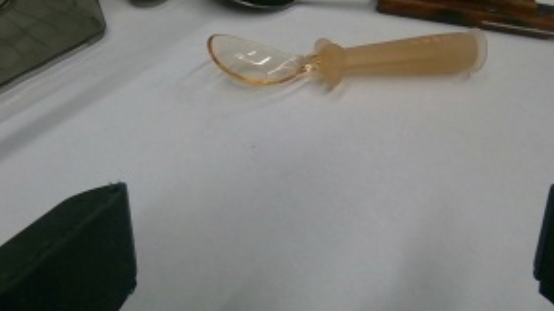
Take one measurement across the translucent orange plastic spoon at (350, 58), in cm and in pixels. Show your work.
Physical size ≈ 12.8 cm
Endpoints: (215, 61), (485, 56)
Apparent size = √((485 − 215)² + (61 − 56)²) = 270 px
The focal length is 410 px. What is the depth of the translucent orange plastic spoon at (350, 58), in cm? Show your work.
Depth = focal length × physical size ÷ apparent size = 410 × 12.8 ÷ 270 = 19.4 cm
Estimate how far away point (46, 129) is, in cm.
16.1
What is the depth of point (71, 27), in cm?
18.0
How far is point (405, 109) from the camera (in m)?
0.187
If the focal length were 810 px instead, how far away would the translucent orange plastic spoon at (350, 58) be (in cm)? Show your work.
Depth = focal length × physical size ÷ apparent size = 810 × 12.8 ÷ 270 = 38.4 cm
